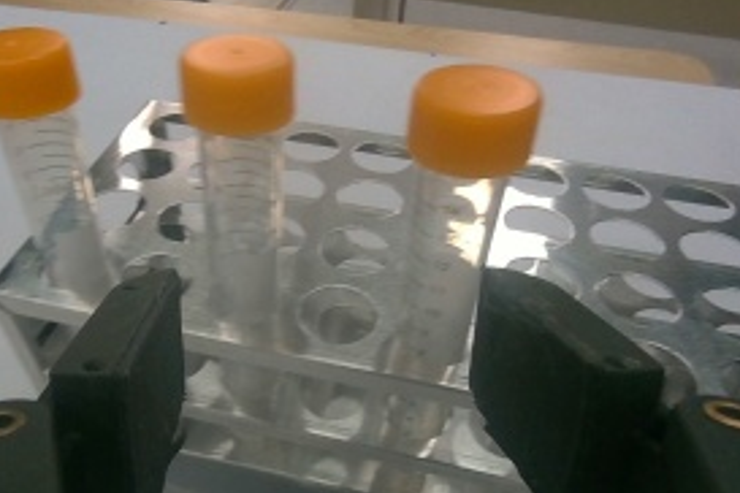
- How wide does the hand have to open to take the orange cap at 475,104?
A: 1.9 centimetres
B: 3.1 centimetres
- A: 1.9 centimetres
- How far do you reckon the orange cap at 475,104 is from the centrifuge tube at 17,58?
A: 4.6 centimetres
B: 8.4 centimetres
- B: 8.4 centimetres
